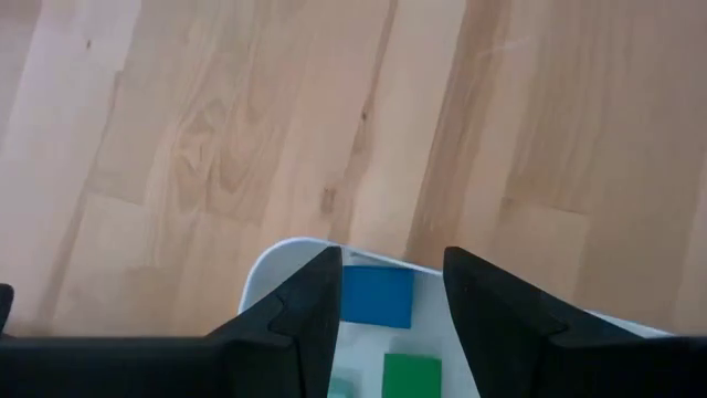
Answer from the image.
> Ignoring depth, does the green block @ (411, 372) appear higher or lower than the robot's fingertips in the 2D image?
lower
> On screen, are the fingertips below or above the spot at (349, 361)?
above
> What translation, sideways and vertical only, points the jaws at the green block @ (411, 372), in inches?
right: 0.8 inches, down: 4.1 inches
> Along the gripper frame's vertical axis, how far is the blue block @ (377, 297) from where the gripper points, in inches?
down: 2.3 inches
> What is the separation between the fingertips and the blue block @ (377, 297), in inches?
3.6 inches
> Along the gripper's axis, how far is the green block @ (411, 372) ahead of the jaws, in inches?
2.4 inches
